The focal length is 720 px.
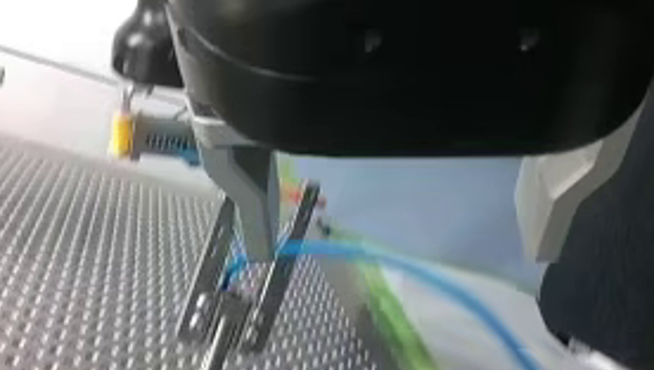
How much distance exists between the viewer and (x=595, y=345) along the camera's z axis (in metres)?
0.850

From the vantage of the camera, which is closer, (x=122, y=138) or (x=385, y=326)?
(x=122, y=138)

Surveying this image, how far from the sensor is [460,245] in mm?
1088

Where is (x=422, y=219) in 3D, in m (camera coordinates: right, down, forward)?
(0.152, 0.055, 1.137)

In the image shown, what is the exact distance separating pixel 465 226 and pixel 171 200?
534 mm

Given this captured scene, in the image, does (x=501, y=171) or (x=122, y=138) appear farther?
(x=501, y=171)

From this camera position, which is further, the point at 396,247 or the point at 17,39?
the point at 17,39

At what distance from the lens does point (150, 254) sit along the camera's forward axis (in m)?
0.612

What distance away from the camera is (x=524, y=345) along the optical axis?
786 mm

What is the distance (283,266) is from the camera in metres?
0.246

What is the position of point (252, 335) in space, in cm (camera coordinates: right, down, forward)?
(-2.6, 5.2, 24.8)

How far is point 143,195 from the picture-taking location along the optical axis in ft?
2.528

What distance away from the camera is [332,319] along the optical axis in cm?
61.0

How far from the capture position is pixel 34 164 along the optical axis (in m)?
0.748

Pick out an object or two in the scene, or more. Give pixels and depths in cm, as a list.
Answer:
- forked clip (278,288): 24.7 cm

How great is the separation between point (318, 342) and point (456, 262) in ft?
1.679

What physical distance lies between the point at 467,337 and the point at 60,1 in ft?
3.100

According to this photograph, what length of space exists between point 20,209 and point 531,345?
0.545 m
